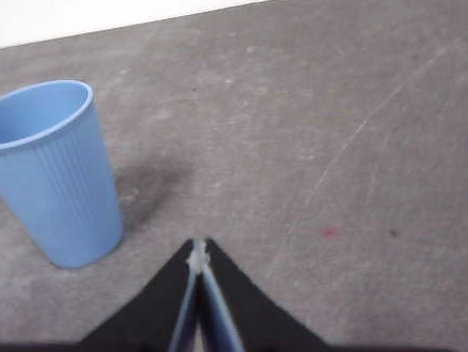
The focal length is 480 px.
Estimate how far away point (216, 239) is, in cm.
31.7
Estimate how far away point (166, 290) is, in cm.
9.5
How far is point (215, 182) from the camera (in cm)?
37.1
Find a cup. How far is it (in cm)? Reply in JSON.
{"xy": [50, 173], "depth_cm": 27.6}
